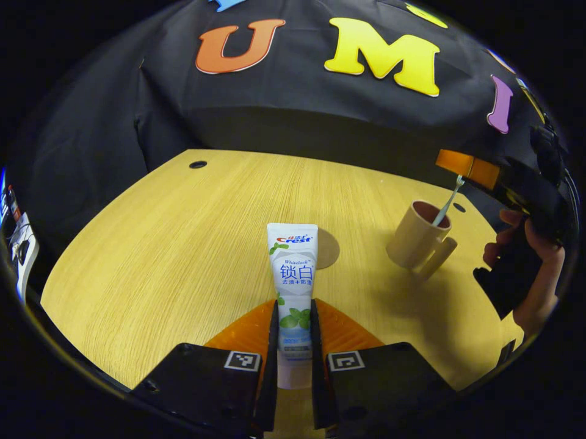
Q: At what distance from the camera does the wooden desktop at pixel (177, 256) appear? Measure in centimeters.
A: 23.1 cm
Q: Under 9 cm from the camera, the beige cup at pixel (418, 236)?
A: No
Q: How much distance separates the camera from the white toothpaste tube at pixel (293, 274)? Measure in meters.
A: 0.130 m
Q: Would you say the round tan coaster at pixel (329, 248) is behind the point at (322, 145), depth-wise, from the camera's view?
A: No
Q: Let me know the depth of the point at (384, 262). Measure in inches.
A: 10.0 in
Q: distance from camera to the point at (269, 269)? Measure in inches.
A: 9.2 in
